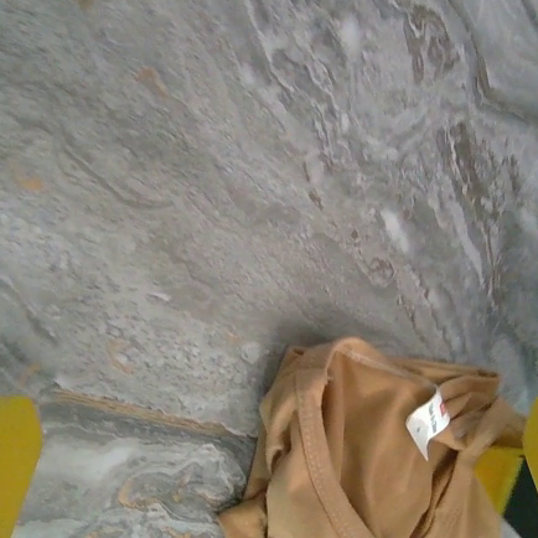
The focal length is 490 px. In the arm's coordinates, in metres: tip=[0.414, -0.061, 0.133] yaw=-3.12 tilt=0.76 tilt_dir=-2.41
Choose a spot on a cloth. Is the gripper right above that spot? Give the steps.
Cloth: pixel (340, 470)
Going straight down, the gripper lands at: (105, 337)
Offset right in the picture ≈ 0.100 m
Offset up in the picture ≈ -0.069 m
Picture right, in the arm's axes = (cos(yaw), sin(yaw)) = (cos(-3.12), sin(-3.12)) = (-1.000, -0.022)
Picture up, in the arm's axes = (-sin(yaw), cos(yaw)) = (0.022, -1.000)
Move = offset right * picture right + offset up * picture up = 0.100 * (-1.000, -0.022) + (-0.069) * (0.022, -1.000) = (-0.102, 0.067) m
Goal = tip + move = (0.414, -0.061) + (-0.102, 0.067) = (0.312, 0.006) m
Distance to move = sqrt((-0.102)^2 + 0.067^2) = 0.122 m
Lined up (within 0.02 m)? 0.122 >= 0.02, so no
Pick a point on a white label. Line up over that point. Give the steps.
White label: pixel (429, 419)
Going straight down, the gripper lands at: (105, 337)
Offset right in the picture ≈ 0.154 m
Offset up in the picture ≈ -0.054 m
Picture right, in the arm's axes = (cos(yaw), sin(yaw)) = (cos(-3.12), sin(-3.12)) = (-1.000, -0.022)
Picture up, in the arm's axes = (-sin(yaw), cos(yaw)) = (0.022, -1.000)
Move = offset right * picture right + offset up * picture up = 0.154 * (-1.000, -0.022) + (-0.054) * (0.022, -1.000) = (-0.155, 0.051) m
Goal = tip + move = (0.414, -0.061) + (-0.155, 0.051) = (0.259, -0.010) m
Distance to move = sqrt((-0.155)^2 + 0.051^2) = 0.163 m
Lined up before moving (within 0.02 m)? 0.163 >= 0.02, so no
